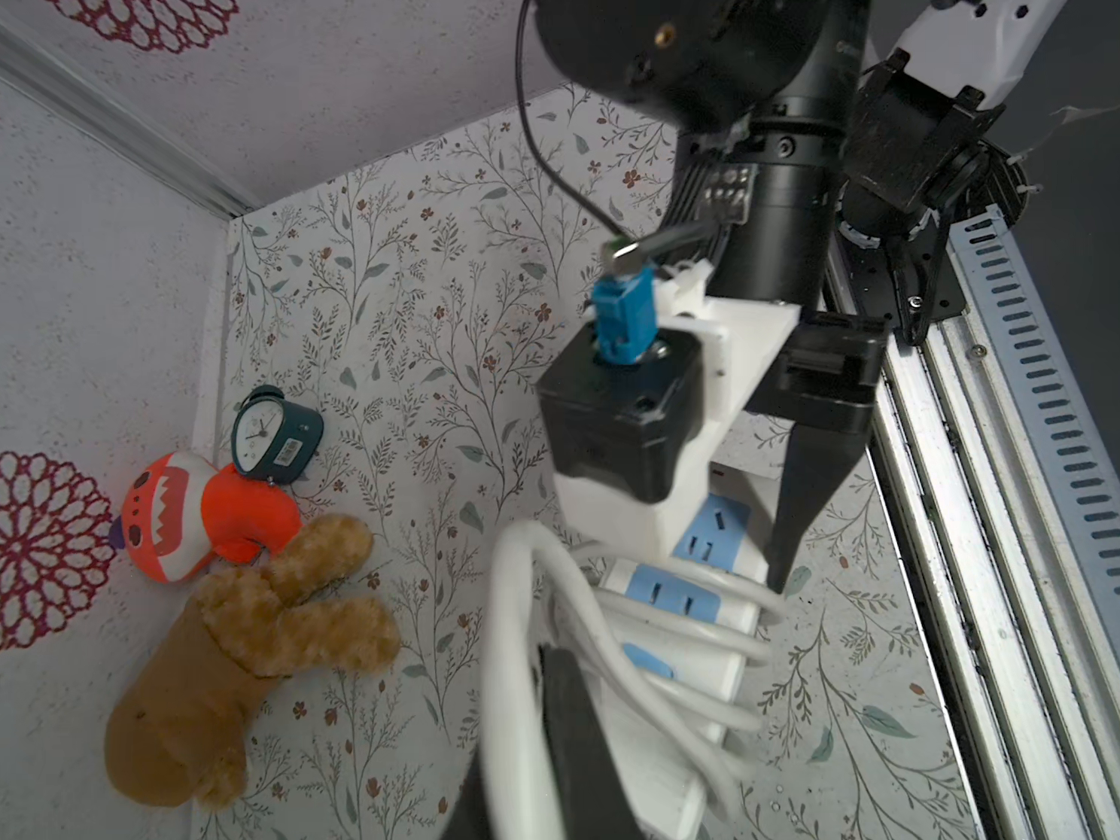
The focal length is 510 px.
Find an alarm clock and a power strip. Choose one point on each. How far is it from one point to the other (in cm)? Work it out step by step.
Alarm clock: pixel (279, 427), depth ≈ 54.7 cm
Power strip: pixel (665, 787), depth ≈ 6.3 cm
Offset across the image ≈ 30.9 cm
Depth offset = 54.7 - 6.3 = 48.4 cm
Distance = √(offset across the image² + depth offset²) = √(30.9² + 48.4²) = 57.4 cm
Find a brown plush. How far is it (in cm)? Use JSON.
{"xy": [244, 637], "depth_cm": 44.8}
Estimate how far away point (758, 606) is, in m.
0.180
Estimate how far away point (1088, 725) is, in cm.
32.9
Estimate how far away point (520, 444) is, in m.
0.508
